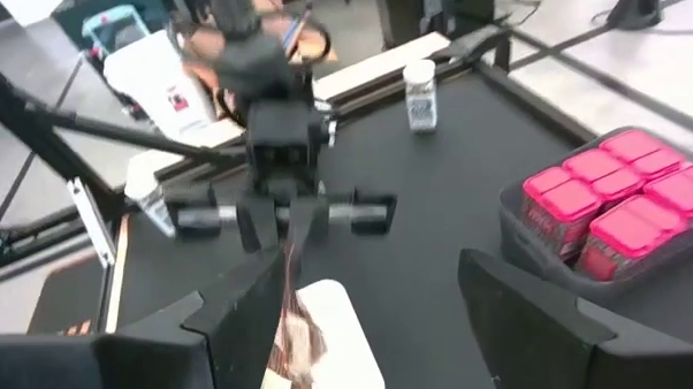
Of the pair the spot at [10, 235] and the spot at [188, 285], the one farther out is the spot at [10, 235].
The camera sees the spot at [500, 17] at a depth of 260 centimeters.
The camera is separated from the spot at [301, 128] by 27 centimeters.
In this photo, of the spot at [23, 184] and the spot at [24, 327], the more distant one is the spot at [23, 184].
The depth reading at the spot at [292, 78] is 32 centimeters.
